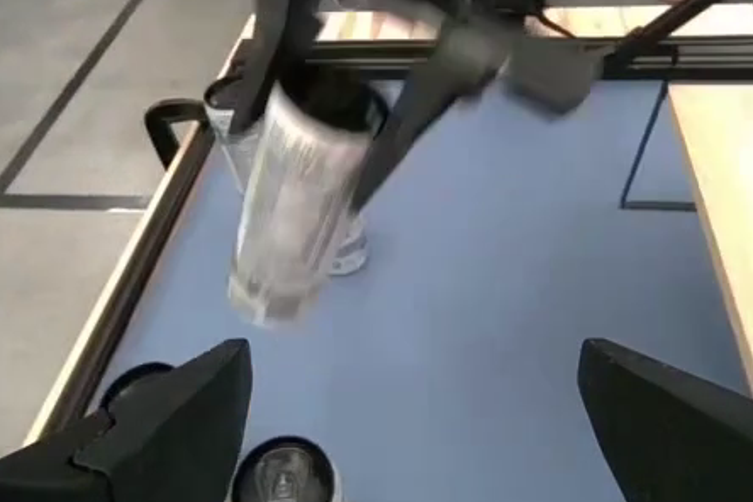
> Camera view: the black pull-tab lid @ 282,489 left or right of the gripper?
left
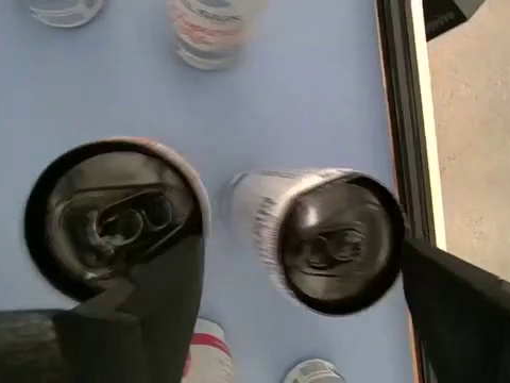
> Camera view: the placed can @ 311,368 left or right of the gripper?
right
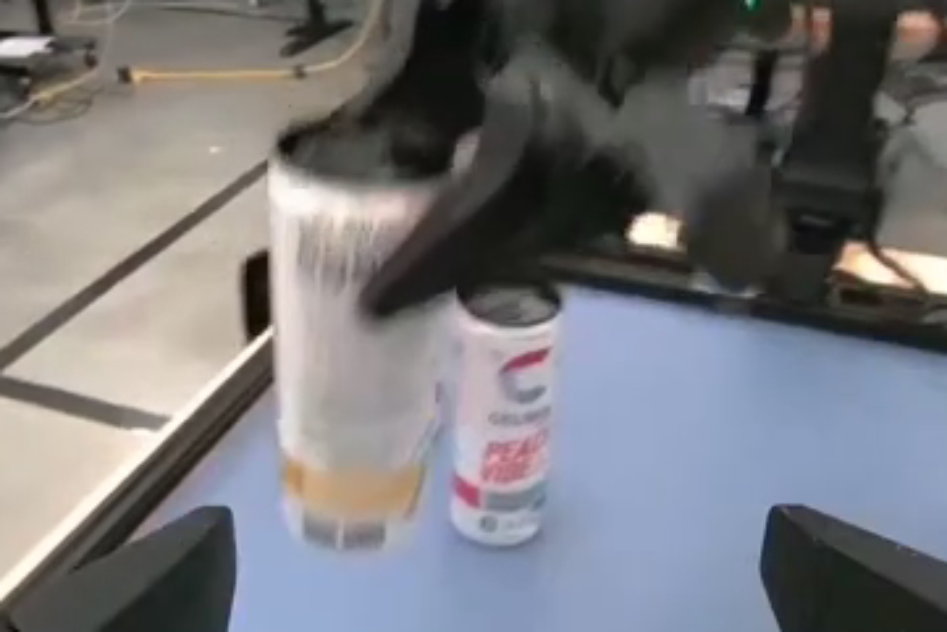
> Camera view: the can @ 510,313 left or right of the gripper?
right
